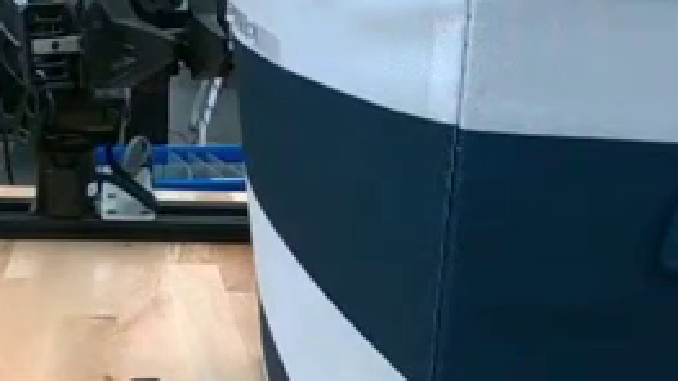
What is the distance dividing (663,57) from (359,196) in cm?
8.5

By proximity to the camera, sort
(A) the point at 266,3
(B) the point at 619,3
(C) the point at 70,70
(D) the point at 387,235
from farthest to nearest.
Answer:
(C) the point at 70,70 > (A) the point at 266,3 > (D) the point at 387,235 > (B) the point at 619,3

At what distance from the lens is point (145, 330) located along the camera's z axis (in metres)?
0.569

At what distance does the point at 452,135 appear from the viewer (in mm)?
177

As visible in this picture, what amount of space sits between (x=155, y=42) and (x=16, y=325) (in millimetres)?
217

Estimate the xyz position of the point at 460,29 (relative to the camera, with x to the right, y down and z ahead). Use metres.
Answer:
(0.023, -0.031, 0.174)

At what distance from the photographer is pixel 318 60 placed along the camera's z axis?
10.52 inches

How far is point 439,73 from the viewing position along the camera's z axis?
18.3 centimetres

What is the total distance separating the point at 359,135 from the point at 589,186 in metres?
0.069

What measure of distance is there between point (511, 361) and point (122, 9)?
451mm

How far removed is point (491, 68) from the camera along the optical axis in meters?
0.174

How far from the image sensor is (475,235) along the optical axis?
184 millimetres

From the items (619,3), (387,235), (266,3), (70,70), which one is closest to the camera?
(619,3)

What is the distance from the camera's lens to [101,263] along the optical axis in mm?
681

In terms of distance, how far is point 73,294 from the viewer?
615mm

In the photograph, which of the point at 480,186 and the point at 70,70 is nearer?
the point at 480,186

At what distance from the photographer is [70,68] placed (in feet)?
1.951

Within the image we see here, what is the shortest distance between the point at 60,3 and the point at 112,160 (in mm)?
224

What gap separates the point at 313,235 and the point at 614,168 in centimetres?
12.7

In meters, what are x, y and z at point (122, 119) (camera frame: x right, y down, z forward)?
(-0.192, -0.063, 0.731)

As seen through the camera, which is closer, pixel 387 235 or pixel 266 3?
pixel 387 235

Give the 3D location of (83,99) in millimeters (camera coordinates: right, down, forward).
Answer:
(-216, -77, 695)
